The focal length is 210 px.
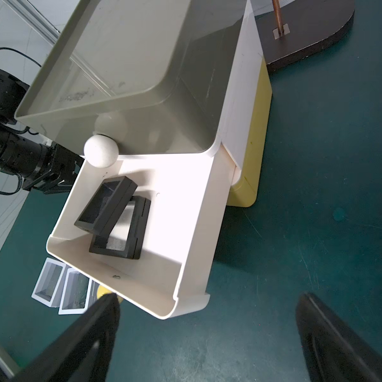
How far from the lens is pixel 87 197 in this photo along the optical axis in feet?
0.923

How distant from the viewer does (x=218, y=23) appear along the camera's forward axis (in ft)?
0.571

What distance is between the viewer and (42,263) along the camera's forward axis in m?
0.471

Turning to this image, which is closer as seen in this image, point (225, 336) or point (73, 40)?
point (73, 40)

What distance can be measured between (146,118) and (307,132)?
25.0cm

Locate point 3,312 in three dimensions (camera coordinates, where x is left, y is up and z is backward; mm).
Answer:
(391, -237, -469)

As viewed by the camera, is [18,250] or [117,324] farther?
[18,250]

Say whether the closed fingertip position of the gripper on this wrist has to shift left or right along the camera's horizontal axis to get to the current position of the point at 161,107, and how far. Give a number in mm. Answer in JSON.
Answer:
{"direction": "left", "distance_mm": 28}

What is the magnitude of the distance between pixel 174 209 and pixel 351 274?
204mm

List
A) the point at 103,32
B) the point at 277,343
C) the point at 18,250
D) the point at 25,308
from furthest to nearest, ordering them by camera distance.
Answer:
1. the point at 18,250
2. the point at 25,308
3. the point at 277,343
4. the point at 103,32

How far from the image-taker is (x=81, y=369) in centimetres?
7.9

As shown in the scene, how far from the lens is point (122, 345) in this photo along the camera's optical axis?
1.034 feet

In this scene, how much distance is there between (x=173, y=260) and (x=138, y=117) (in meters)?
0.151

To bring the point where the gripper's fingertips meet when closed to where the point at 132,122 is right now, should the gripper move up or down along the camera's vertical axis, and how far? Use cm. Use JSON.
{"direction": "up", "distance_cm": 9.8}

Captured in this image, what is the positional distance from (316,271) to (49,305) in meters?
0.437

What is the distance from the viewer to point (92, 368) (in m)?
0.083

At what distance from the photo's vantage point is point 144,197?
0.276 metres

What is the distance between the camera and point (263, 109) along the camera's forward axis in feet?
1.014

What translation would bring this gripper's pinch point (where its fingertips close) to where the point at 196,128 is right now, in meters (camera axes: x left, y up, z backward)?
(0.005, 0.093, -0.064)

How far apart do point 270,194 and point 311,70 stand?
206 mm

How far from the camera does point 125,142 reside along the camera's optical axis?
0.655 feet

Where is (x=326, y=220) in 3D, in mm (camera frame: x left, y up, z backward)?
(-163, -33, -251)

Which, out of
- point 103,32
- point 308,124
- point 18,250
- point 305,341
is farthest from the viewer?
point 18,250

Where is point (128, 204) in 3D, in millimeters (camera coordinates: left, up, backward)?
(80, -16, -280)

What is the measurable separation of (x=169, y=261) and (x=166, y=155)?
0.111 metres

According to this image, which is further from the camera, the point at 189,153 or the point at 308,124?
the point at 308,124

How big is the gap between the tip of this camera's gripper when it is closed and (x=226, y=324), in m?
0.198
